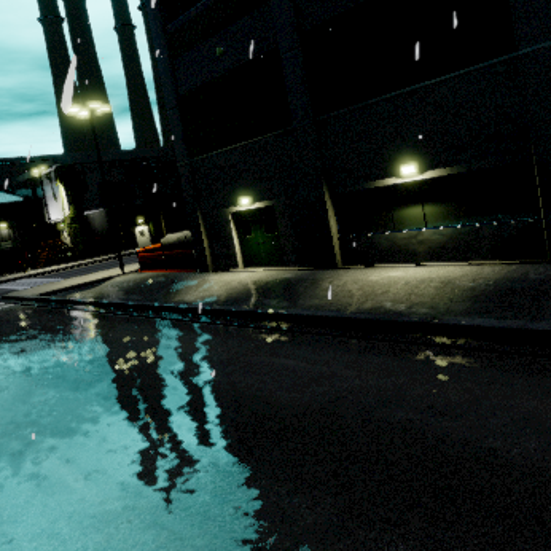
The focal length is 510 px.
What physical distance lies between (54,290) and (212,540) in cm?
2597

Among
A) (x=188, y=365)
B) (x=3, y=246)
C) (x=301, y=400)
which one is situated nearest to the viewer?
(x=301, y=400)

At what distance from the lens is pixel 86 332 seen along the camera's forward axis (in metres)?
15.7

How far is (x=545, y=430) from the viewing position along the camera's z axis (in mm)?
5197

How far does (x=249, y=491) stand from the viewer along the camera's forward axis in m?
5.37

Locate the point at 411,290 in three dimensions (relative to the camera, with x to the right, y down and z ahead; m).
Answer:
(3.49, 0.36, 12.74)

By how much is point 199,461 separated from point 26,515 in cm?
184

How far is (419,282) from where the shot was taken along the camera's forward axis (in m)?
12.9

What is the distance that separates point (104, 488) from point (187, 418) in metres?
1.66

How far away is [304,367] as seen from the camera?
8670mm

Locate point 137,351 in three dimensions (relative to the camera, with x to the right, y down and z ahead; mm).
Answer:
(-3080, 1676, 12132)

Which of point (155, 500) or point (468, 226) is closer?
point (155, 500)

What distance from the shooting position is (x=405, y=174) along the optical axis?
14.7m

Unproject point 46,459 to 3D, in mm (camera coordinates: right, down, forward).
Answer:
(-2966, 2385, 7237)

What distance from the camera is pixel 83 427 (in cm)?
810

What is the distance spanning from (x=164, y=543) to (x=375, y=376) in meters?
3.79

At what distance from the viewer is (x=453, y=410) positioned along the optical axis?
607 cm

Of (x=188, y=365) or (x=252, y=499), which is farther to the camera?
(x=188, y=365)

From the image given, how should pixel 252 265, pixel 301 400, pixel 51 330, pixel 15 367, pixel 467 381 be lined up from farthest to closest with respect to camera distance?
pixel 252 265, pixel 51 330, pixel 15 367, pixel 301 400, pixel 467 381

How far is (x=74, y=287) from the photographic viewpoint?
28.8 m

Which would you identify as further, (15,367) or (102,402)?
(15,367)

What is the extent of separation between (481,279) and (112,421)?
27.8 ft

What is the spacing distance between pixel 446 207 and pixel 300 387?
852cm
